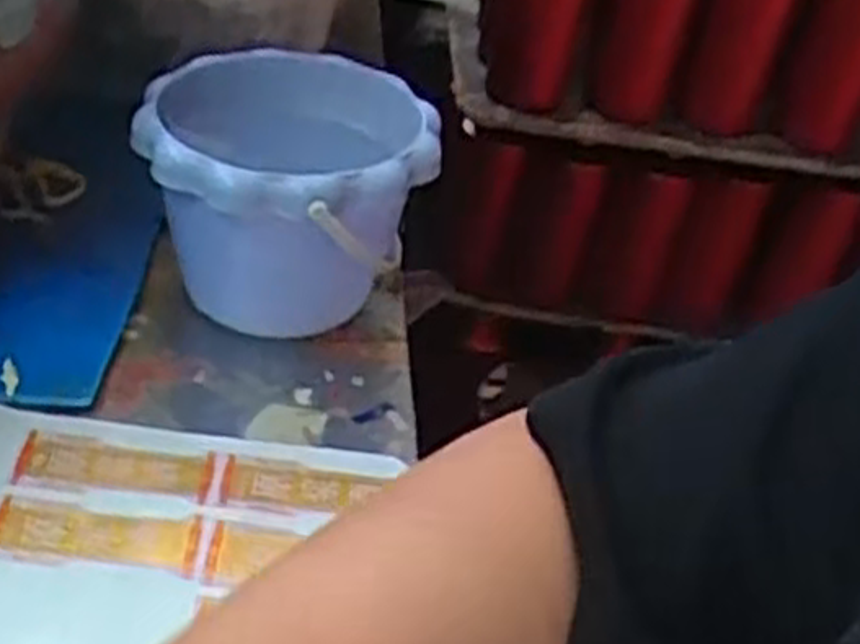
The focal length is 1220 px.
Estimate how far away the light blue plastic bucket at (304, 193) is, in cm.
64.0
